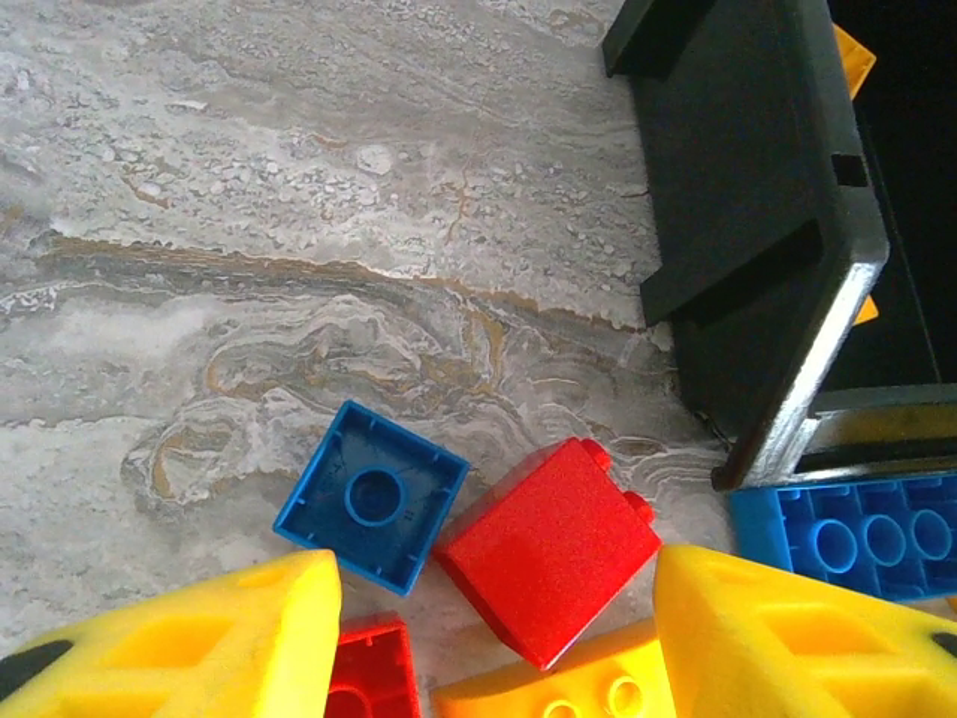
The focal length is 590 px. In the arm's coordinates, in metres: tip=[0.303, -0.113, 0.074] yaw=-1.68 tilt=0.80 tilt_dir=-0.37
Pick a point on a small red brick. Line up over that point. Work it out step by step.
Small red brick: at (551, 546)
Going straight down, the gripper lands at: (459, 574)
Offset right in the image ≈ 0.019 m
Offset up in the image ≈ 0.006 m
Image right, in the arm's axes = (cos(yaw), sin(yaw)) = (cos(-1.68), sin(-1.68)) = (-0.109, -0.994)
Image up, in the arm's axes = (-sin(yaw), cos(yaw)) = (0.994, -0.109)
Move = offset right × image right + offset up × image up = 0.019 × (-0.109, -0.994) + 0.006 × (0.994, -0.109) = (0.004, -0.020) m
Target = tip + move = (0.303, -0.113) + (0.004, -0.020) = (0.307, -0.133) m
Distance to move = √(0.004² + (-0.020)²) = 0.02040 m
Already lined up (within 0.02 m)? 0.02040 ≥ 0.02, so no
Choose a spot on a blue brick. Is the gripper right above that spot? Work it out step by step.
Blue brick: at (370, 494)
Going straight down, the gripper lands at: (459, 574)
Offset right in the image ≈ -0.018 m
Offset up in the image ≈ 0.017 m
Image right, in the arm's axes = (cos(yaw), sin(yaw)) = (cos(-1.68), sin(-1.68)) = (-0.109, -0.994)
Image up, in the arm's axes = (-sin(yaw), cos(yaw)) = (0.994, -0.109)
Move = offset right × image right + offset up × image up = -0.018 × (-0.109, -0.994) + 0.017 × (0.994, -0.109) = (0.019, 0.016) m
Target = tip + move = (0.303, -0.113) + (0.019, 0.016) = (0.322, -0.097) m
Distance to move = √(0.019² + 0.016²) = 0.025 m
Lined up (within 0.02 m)? 0.025 ≥ 0.02, so no
